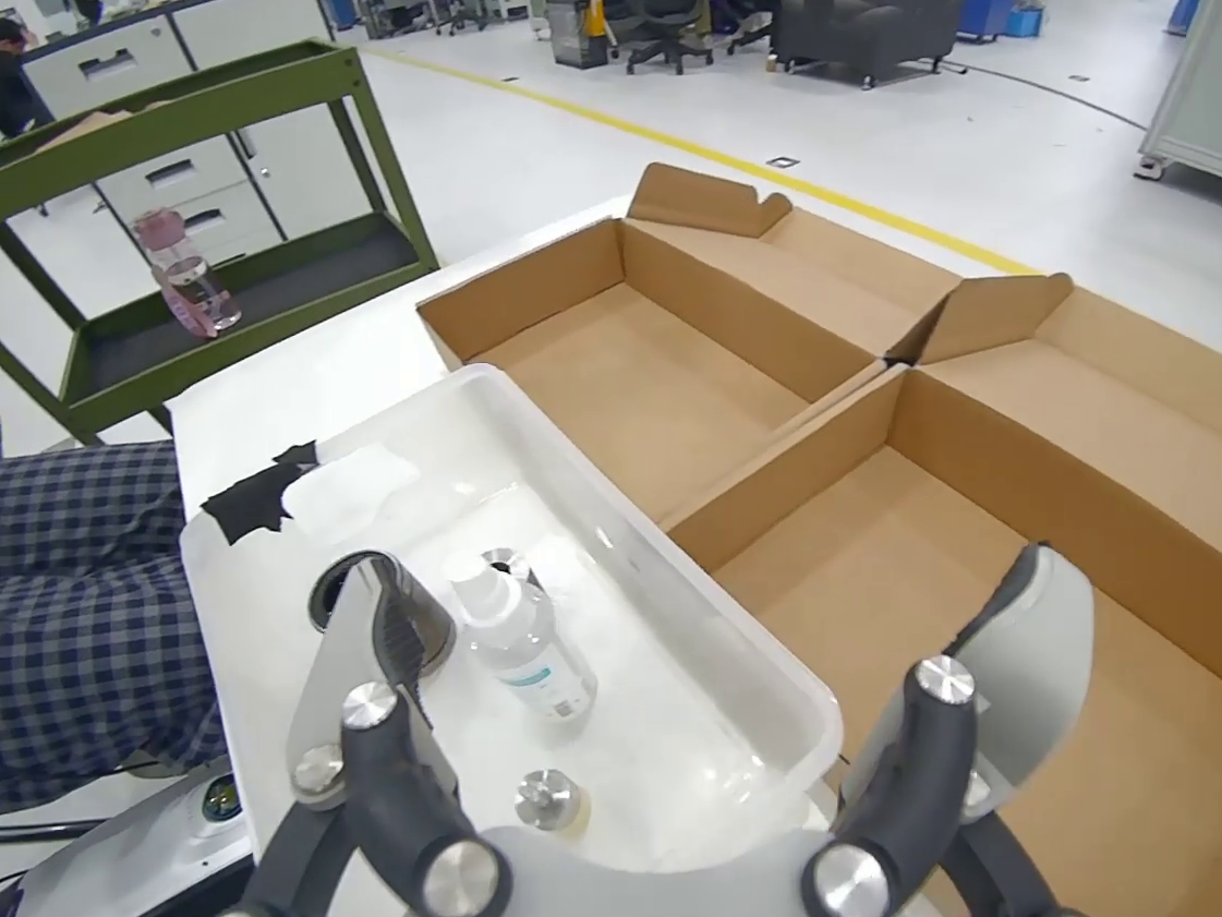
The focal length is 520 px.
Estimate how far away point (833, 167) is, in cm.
197.3
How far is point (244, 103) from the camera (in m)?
0.630
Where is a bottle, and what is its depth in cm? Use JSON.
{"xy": [525, 635], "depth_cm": 21.3}
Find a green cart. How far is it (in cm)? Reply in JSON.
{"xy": [384, 160], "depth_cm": 78.7}
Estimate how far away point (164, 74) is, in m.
1.097
